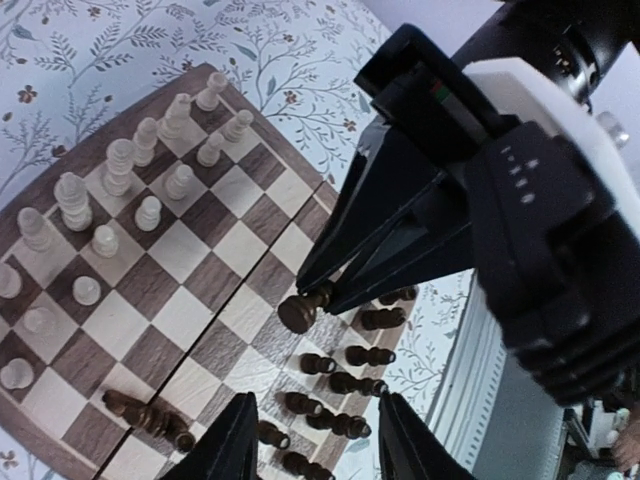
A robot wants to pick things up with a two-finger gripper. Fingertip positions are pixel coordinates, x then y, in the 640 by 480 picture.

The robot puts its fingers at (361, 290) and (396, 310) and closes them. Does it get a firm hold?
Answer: No

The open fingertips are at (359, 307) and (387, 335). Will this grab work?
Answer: Yes

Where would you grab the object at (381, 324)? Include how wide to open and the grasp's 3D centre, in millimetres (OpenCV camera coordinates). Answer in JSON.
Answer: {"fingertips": [[362, 306], [387, 330]], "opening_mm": 33, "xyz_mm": [46, 67, 265]}

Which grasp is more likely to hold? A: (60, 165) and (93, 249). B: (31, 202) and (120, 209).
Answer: A

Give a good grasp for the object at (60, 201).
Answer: [[45, 217], [103, 196]]

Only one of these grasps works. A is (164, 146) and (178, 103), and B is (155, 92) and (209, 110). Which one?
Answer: A

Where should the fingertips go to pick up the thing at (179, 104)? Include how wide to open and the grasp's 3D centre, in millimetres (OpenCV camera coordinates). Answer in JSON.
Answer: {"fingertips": [[145, 115], [202, 133]], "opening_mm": 42, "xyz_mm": [-97, -75, 209]}

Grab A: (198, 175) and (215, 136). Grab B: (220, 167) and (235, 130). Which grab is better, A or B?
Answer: A

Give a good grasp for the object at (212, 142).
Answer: [[199, 179], [213, 132]]

